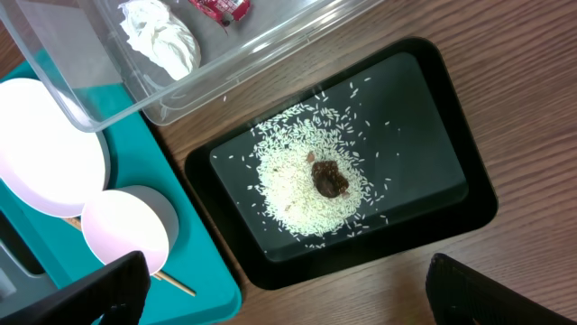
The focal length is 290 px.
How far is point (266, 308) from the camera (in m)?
0.406
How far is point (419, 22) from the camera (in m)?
0.265
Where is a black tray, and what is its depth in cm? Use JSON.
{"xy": [437, 204], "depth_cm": 31.0}
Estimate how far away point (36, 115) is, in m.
0.379
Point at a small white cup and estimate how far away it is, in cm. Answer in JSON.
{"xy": [129, 215], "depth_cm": 38.2}
